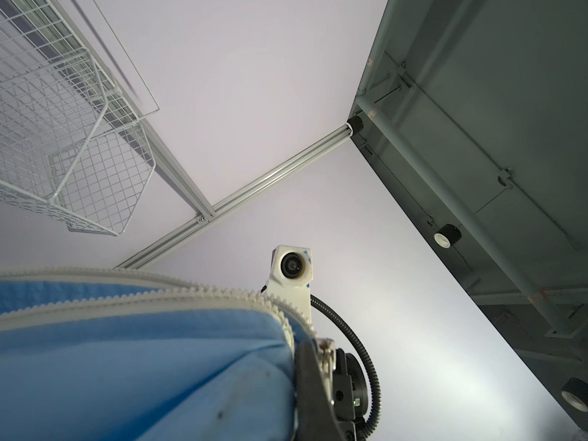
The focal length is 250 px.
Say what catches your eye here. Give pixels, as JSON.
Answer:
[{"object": "white zipper", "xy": [154, 298]}]

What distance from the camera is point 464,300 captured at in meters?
0.789

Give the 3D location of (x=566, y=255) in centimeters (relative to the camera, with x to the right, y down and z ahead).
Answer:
(239.8, 28.5, 229.6)

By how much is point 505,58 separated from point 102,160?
2770 mm

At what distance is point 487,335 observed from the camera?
0.769 metres

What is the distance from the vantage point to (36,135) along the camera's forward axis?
0.315 meters

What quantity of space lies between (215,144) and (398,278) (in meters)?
0.645

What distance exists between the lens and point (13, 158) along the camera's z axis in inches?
12.70

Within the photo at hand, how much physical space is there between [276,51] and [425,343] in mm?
811

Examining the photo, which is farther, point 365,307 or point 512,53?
point 512,53

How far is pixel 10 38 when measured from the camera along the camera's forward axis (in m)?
0.229

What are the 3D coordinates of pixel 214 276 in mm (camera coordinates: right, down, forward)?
(-240, 158, 739)

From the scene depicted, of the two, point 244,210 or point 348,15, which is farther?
point 244,210

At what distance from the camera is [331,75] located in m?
0.603

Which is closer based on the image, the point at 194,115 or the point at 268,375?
the point at 268,375

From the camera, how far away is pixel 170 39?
318 mm

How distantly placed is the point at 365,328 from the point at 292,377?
0.746 meters

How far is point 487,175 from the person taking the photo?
256.1cm
